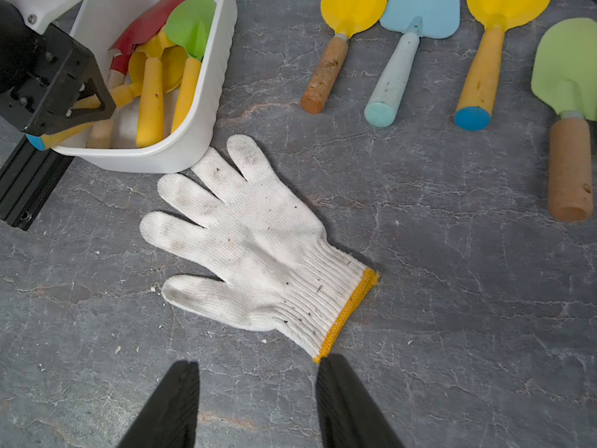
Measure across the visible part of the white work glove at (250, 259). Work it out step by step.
True size ≈ 12.6 cm
Endpoints: (194, 312), (307, 207)
Apparent size = √((307 - 194)² + (312 - 207)²) = 154 px
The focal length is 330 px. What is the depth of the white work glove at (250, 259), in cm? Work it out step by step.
Distance = focal length × true size / apparent size = 330 × 12.6 / 154 = 27.0 cm
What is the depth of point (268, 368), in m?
0.26
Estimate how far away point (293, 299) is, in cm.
26.4
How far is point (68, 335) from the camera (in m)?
0.30
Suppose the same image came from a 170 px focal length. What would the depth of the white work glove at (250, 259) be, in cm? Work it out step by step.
Distance = focal length × true size / apparent size = 170 × 12.6 / 154 = 13.9 cm
